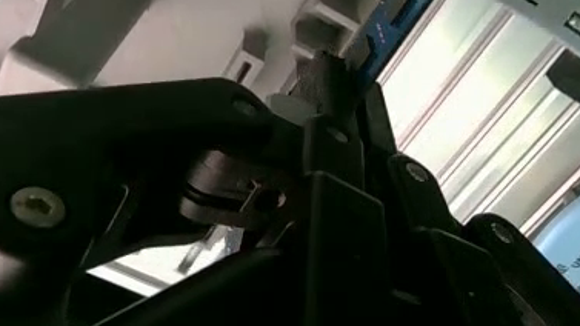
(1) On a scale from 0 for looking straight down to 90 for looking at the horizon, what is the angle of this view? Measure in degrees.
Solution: 34
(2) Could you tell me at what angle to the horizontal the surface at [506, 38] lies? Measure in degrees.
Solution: 0
